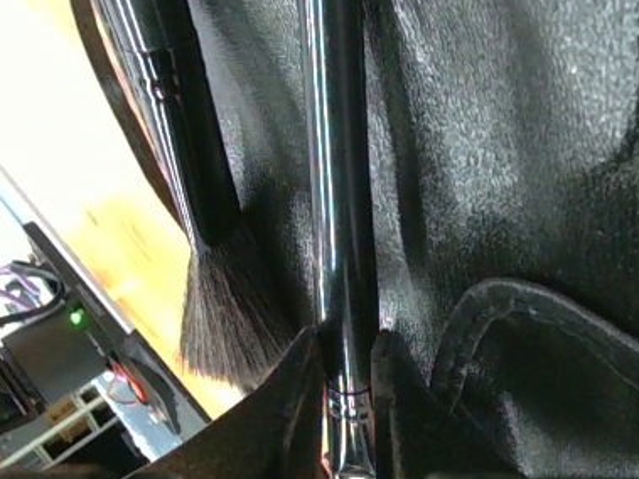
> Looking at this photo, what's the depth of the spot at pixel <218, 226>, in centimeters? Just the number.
16.5
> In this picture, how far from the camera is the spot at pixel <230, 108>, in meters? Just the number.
0.161
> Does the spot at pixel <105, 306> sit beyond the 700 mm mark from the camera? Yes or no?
No.
